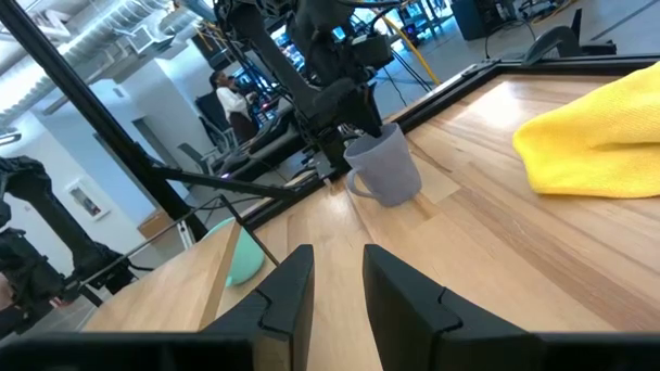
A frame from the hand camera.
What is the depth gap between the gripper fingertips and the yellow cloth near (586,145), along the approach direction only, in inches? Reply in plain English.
9.8 inches ahead.

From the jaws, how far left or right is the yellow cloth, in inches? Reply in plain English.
10.4 inches right to line up with the yellow cloth.

